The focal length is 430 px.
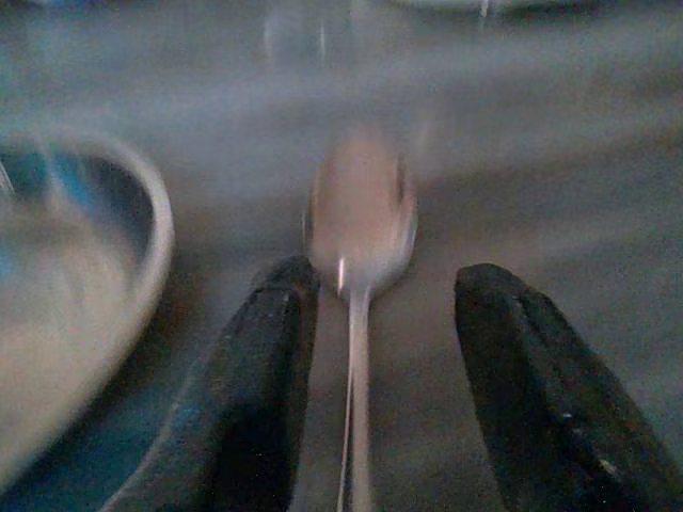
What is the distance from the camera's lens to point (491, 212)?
156 mm

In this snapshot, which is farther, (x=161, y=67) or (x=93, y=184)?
(x=161, y=67)

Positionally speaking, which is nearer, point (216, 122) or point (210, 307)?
point (210, 307)

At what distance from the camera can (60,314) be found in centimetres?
12.9

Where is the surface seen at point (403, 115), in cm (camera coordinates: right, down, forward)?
(3.2, -6.6, 21.1)

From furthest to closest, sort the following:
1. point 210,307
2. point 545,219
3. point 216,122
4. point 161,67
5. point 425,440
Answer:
1. point 161,67
2. point 216,122
3. point 545,219
4. point 210,307
5. point 425,440

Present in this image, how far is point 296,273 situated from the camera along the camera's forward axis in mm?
86

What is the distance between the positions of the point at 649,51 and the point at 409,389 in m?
0.26

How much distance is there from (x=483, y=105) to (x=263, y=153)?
0.11 metres

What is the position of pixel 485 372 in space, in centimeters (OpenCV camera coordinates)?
(2.7, 2.2, 7.8)

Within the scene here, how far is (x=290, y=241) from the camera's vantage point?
145 mm

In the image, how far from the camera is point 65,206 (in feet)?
0.48

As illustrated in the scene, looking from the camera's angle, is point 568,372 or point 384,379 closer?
point 568,372

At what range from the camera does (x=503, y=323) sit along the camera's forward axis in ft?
0.25

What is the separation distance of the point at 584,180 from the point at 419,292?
3.66 inches

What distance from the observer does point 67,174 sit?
0.15m

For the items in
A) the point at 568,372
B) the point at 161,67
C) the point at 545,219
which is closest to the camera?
the point at 568,372

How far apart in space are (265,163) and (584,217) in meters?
0.12

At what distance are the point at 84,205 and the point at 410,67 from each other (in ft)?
0.61

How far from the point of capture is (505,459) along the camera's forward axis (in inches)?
2.64

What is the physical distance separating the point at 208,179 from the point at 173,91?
0.321ft

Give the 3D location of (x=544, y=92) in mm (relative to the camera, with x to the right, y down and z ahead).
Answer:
(107, -82, 223)

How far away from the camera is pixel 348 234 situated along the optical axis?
0.471 feet
